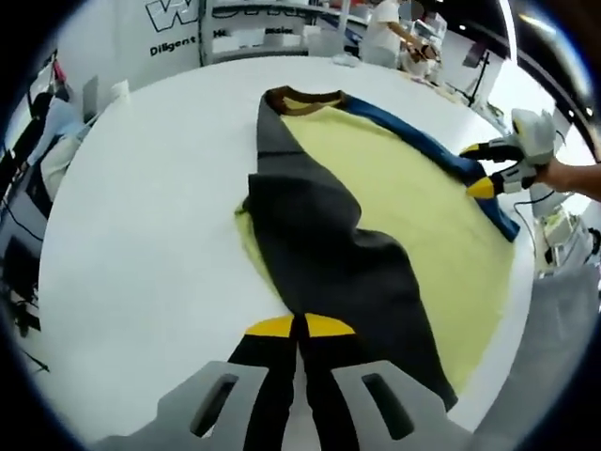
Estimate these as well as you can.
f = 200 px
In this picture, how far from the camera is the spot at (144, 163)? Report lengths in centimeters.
19.3

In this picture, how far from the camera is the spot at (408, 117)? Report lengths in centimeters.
37.0

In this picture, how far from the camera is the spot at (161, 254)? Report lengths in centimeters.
13.4

